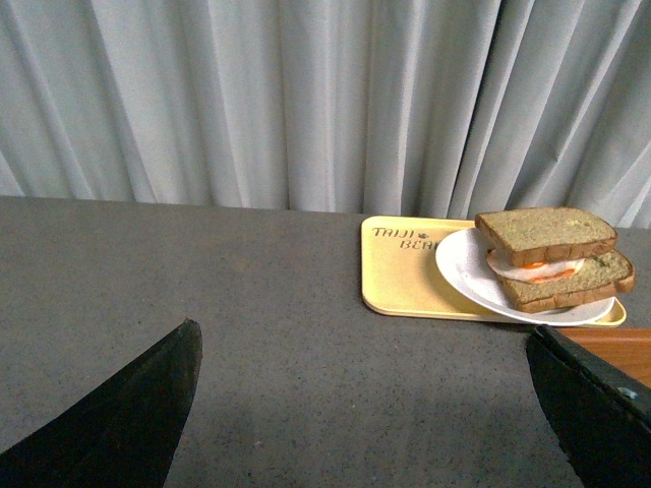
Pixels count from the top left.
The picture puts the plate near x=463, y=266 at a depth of 0.533m.
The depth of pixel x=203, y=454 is 0.328m.
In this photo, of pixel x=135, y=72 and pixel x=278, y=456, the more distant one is pixel x=135, y=72.
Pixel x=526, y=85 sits 0.542m from the camera.
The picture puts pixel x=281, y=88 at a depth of 0.609m.
